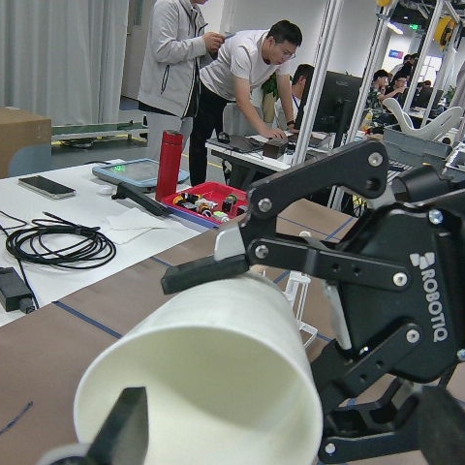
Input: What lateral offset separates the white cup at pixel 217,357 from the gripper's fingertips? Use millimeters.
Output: left by 27 mm
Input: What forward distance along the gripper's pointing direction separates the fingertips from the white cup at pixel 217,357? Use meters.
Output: 0.020 m
